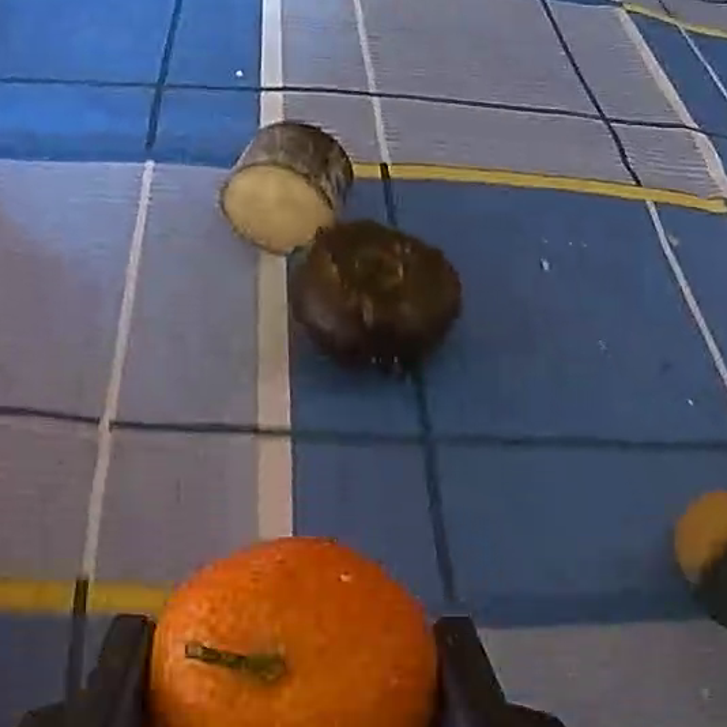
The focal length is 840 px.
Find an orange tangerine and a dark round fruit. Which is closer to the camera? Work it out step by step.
Orange tangerine: at (292, 678), depth ≈ 9.5 cm
Dark round fruit: at (373, 293), depth ≈ 20.3 cm
Compare the depths: 9.5 < 20.3
Answer: orange tangerine
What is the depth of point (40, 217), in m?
0.24
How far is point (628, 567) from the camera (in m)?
0.18
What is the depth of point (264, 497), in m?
0.19
